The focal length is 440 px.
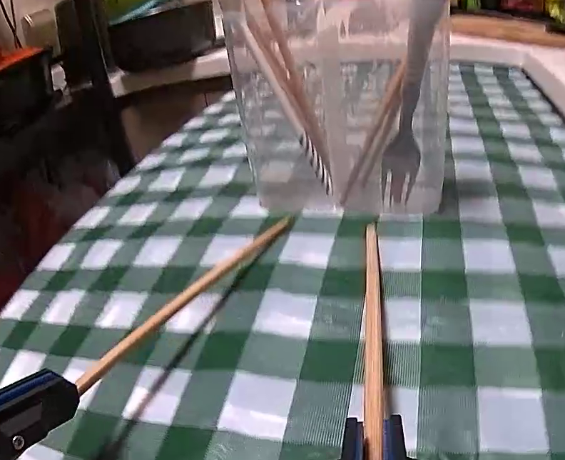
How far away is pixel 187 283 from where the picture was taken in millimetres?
279

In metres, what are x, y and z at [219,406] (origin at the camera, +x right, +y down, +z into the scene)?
(-0.032, 0.079, 0.191)

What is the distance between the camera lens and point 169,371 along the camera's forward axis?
0.218m

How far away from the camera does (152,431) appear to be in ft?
0.613

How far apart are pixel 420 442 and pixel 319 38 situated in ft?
0.760

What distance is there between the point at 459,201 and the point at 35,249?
782mm

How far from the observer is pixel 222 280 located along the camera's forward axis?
0.897 ft

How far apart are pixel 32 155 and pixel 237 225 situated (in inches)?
24.34

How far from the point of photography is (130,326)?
25.5 centimetres

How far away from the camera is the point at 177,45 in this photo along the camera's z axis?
0.768 m

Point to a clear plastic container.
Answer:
(337, 101)

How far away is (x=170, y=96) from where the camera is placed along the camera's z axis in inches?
34.03

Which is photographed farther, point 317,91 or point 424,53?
point 317,91

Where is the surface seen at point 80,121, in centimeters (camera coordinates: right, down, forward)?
(-44.6, -25.4, 87.4)

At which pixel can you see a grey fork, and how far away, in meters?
(404, 143), 0.278 meters

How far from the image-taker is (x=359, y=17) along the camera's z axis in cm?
23.9

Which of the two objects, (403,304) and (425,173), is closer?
(403,304)

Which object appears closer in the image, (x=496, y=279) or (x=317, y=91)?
(x=496, y=279)

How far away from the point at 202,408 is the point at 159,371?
0.132 feet
